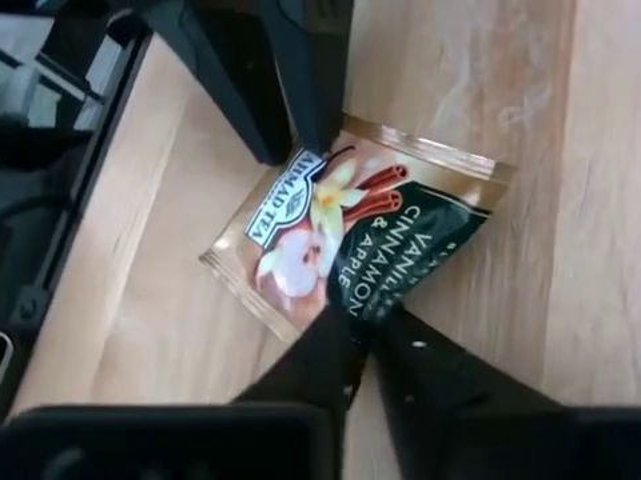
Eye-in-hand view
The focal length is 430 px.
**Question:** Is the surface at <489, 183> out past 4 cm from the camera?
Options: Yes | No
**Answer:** Yes

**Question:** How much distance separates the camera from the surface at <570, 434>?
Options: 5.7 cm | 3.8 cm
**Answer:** 3.8 cm

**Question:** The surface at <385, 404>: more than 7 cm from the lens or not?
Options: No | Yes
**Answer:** Yes

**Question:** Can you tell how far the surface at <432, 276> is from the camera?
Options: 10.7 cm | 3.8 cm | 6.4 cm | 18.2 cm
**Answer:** 10.7 cm

